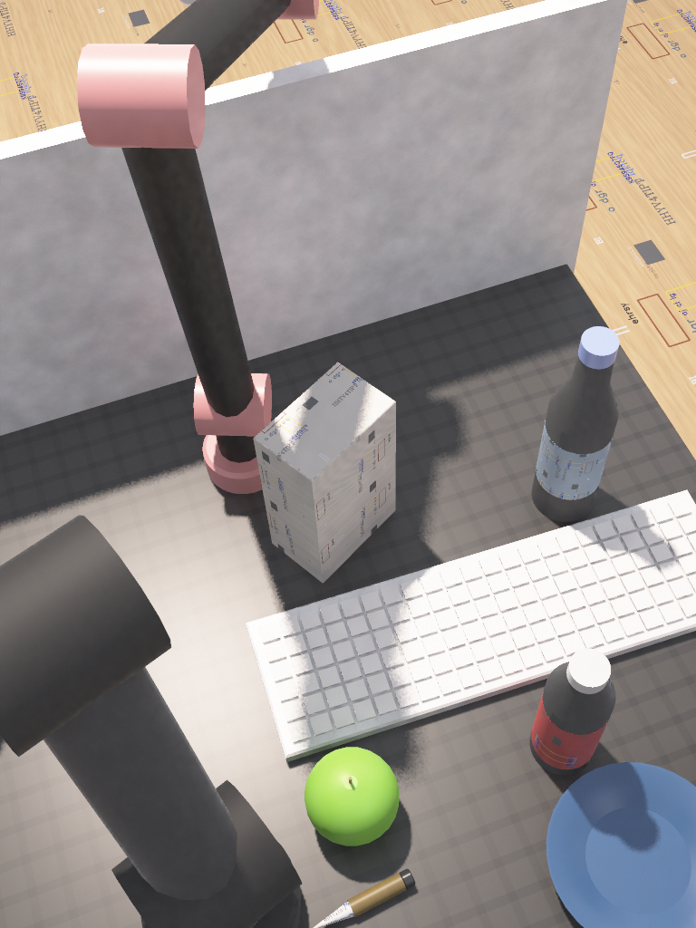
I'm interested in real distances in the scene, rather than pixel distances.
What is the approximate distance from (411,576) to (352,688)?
4.74 inches

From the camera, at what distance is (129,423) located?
1.141 metres

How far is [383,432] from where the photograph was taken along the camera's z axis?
0.944m

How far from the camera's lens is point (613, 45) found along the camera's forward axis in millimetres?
1011

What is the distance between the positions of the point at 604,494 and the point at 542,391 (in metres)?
0.134

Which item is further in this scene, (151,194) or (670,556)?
(670,556)

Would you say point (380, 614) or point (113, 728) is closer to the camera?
point (113, 728)

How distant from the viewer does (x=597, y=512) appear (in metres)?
1.066

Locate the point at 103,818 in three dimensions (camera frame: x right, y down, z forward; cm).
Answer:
(-15.2, 22.0, 69.6)

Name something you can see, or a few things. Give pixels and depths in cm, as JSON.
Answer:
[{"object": "bottle", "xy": [573, 713], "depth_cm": 82.9}, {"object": "box", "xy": [329, 470], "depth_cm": 90.1}]

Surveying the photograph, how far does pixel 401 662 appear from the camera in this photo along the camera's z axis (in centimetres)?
97.0

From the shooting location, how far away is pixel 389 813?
86.6cm

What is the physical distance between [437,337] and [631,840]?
542 millimetres

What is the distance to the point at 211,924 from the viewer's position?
753mm

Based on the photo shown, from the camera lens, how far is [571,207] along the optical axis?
3.832 feet

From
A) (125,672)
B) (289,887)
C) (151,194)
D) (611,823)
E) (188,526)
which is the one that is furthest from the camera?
(188,526)

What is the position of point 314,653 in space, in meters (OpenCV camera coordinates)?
(-0.029, 0.166, 0.977)

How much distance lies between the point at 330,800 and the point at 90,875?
20.9cm
